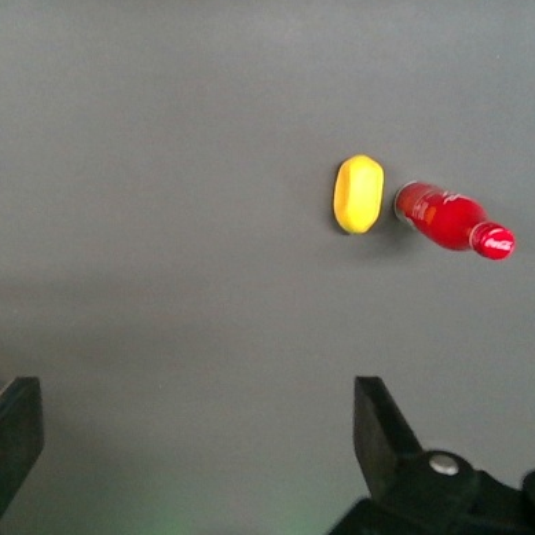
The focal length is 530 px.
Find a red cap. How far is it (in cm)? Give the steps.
Pixel: (491, 239)
Edge pixels: (472, 230), (512, 250)
Span in the image = √((512 - 472)² + (250 - 230)²) = 45 px
Actual span ≈ 3.2 cm
Distance = focal length × actual span / span in the image = 530 × 3.2 / 45 = 37.7 cm
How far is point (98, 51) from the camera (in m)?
0.559
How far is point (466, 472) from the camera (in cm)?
9.2
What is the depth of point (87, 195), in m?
0.583
